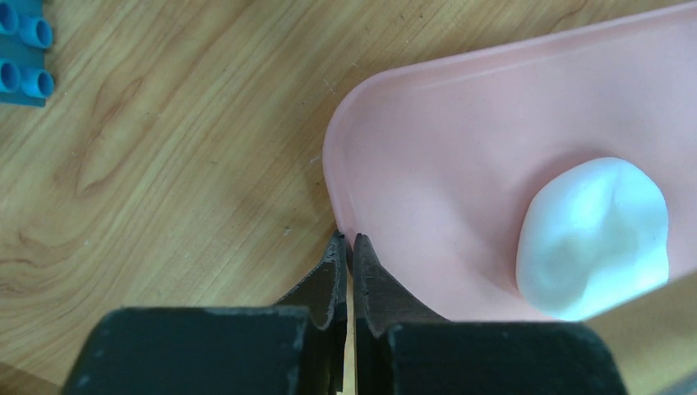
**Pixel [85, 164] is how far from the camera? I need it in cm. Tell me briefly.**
About 13.1 centimetres.

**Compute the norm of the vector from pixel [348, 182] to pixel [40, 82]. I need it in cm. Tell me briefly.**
About 11.4 centimetres apart.

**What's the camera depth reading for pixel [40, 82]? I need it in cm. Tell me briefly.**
About 11.9 centimetres from the camera.

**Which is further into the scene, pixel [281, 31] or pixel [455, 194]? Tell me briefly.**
Pixel [455, 194] lies farther out.

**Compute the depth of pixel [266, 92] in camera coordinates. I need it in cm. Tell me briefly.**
It's about 14.0 centimetres away.

